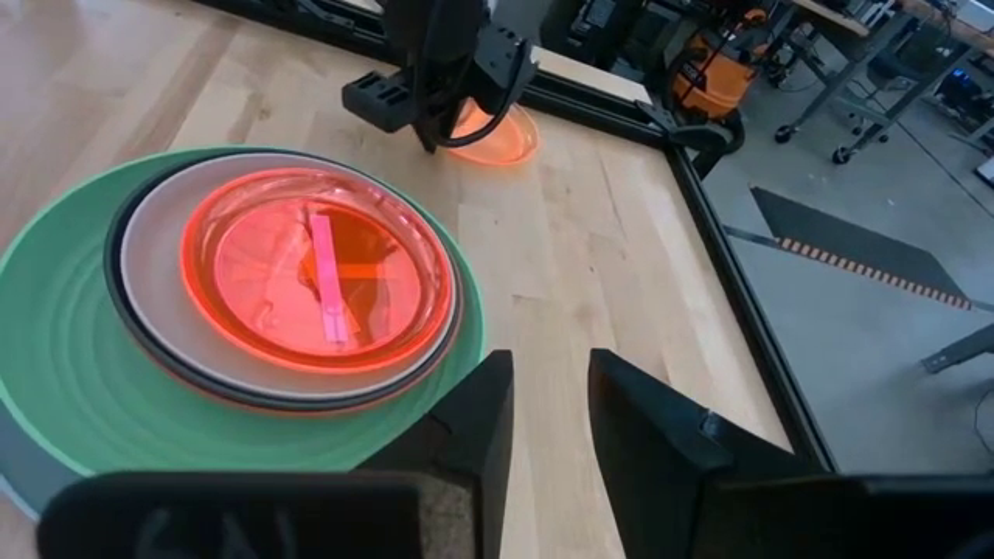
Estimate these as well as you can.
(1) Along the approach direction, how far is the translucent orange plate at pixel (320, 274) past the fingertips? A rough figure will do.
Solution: 0.19 meters
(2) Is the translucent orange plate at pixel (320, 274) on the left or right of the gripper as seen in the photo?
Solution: left
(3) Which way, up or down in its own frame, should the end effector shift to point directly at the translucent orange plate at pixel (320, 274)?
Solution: down
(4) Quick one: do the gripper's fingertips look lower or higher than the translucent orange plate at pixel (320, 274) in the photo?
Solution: lower
